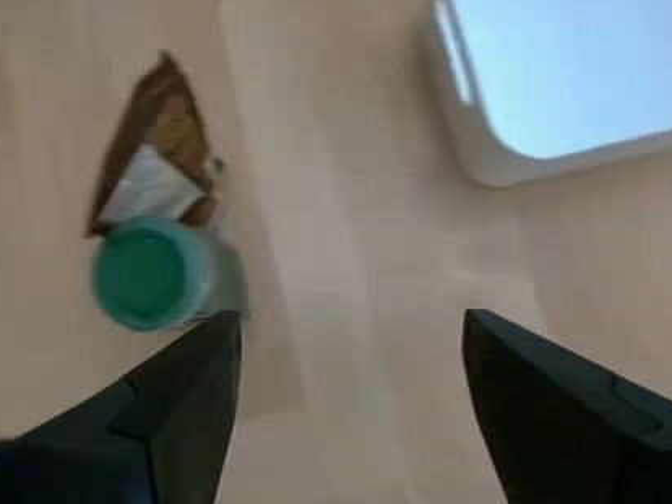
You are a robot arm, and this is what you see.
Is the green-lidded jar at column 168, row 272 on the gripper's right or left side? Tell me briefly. My answer: left.
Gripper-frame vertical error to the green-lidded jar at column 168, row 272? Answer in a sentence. It's 2.7 centimetres down in the gripper's frame.
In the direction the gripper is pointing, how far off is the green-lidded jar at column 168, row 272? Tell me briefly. 8.8 centimetres more.
